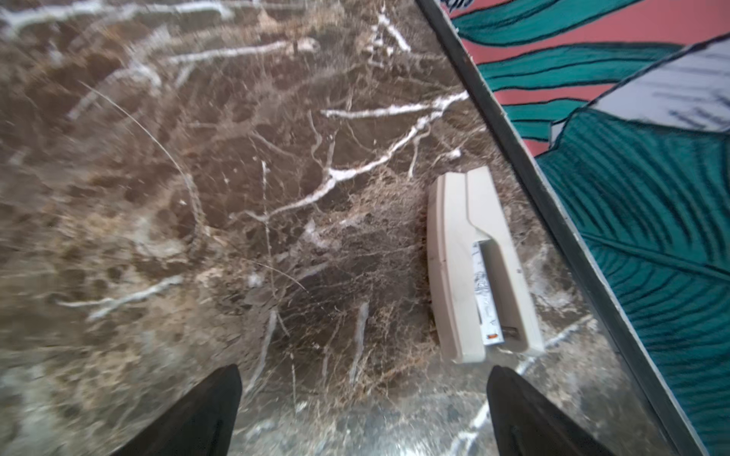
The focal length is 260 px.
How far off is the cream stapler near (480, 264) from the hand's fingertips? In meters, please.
0.091 m in a straight line.

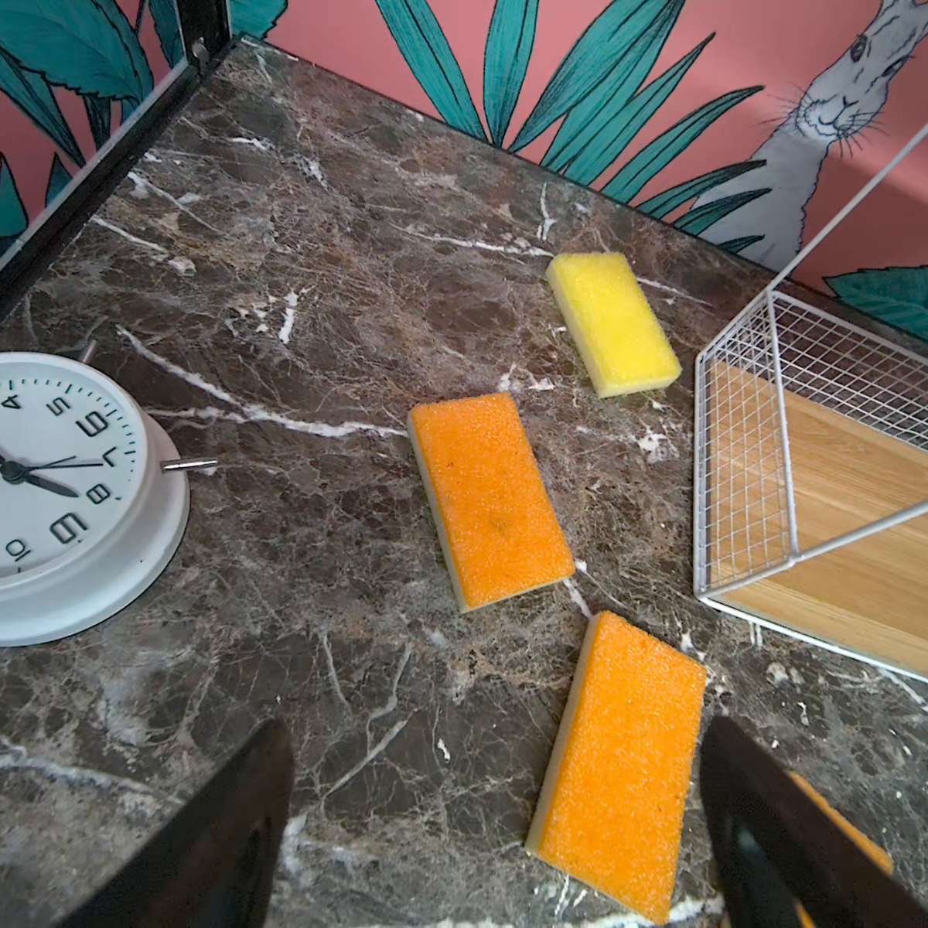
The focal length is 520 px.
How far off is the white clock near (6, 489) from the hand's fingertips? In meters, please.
0.233 m in a straight line.

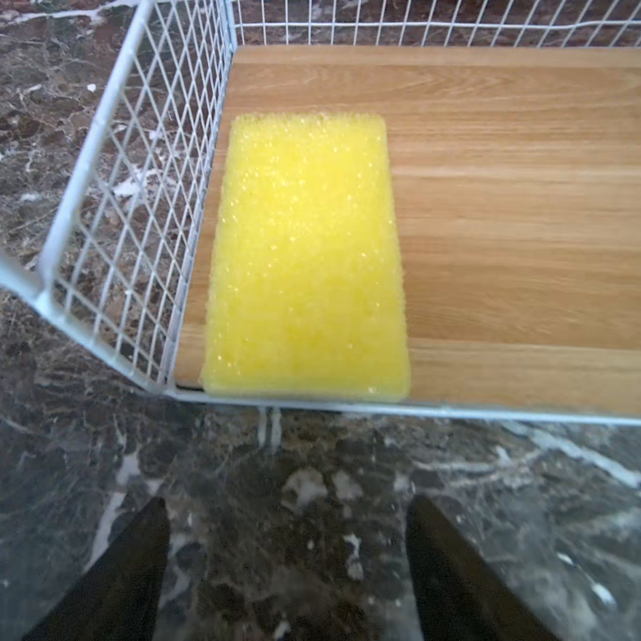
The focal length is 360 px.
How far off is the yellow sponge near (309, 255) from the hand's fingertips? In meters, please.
0.080 m in a straight line.

